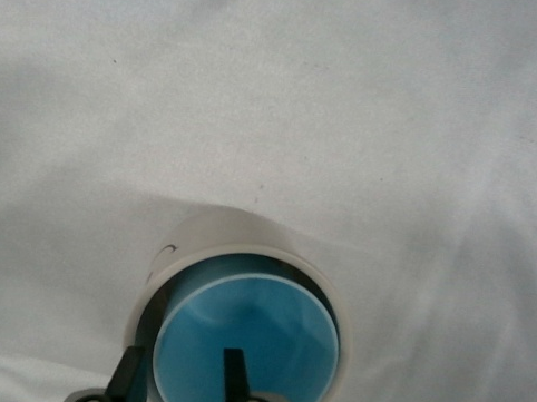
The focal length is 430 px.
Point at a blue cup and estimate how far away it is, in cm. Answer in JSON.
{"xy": [231, 301], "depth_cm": 24.0}
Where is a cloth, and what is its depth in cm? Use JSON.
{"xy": [55, 105], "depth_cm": 23.1}
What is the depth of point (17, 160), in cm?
23.7
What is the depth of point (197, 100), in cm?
23.3
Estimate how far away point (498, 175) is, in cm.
24.9
